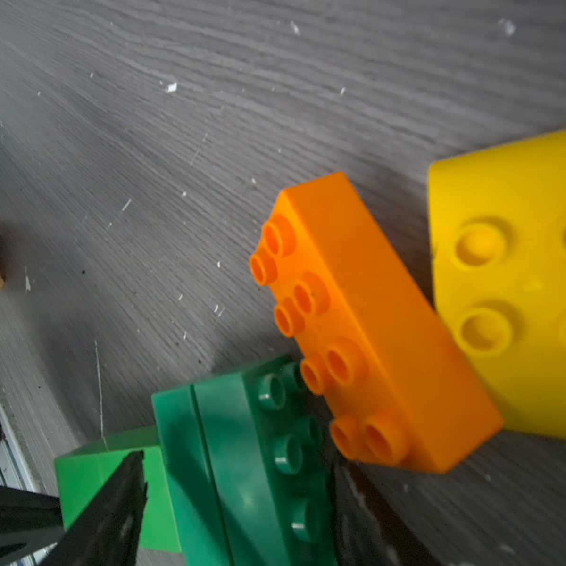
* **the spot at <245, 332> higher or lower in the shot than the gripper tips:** Higher
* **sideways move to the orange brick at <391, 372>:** Right by 0.030 m
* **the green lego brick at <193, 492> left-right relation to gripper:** Left
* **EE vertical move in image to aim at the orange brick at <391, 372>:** Up
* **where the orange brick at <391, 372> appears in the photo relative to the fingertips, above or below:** Above
